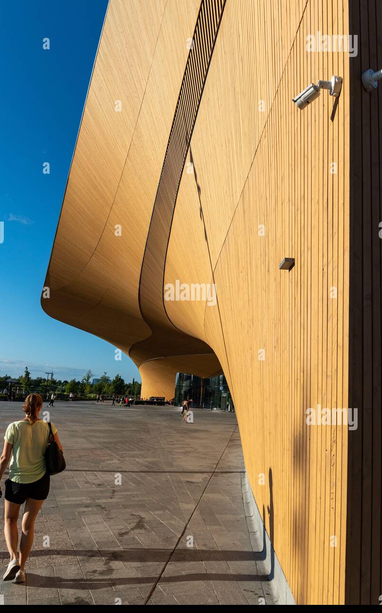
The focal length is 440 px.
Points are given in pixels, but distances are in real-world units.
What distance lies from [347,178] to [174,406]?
130 feet

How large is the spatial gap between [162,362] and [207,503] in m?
34.3

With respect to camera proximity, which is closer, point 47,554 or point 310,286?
point 310,286

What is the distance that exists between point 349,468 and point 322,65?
2568 millimetres

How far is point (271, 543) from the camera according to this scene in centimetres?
402

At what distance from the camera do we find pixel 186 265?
11805mm

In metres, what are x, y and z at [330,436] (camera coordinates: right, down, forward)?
(0.81, 0.75, 2.54)

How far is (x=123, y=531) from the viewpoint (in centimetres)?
471

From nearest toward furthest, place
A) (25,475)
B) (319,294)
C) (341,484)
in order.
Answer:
(341,484) → (319,294) → (25,475)

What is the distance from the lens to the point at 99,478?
23.2 ft

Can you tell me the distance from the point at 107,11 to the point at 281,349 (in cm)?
860

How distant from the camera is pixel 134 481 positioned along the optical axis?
23.2ft

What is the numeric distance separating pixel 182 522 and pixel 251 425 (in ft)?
4.69

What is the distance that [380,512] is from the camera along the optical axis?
7.81 ft

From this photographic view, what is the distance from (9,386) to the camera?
3592 centimetres

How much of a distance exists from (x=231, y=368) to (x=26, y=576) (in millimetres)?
5162

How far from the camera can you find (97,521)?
16.3 ft

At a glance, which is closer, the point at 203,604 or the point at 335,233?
the point at 335,233

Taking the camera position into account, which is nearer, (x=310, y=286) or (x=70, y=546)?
(x=310, y=286)

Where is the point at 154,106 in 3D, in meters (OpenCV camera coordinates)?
(-0.77, -4.18, 9.34)

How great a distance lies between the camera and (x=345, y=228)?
257cm

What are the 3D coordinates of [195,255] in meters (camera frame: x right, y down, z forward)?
(0.11, -1.21, 10.47)

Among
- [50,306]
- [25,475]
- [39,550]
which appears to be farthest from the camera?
[50,306]
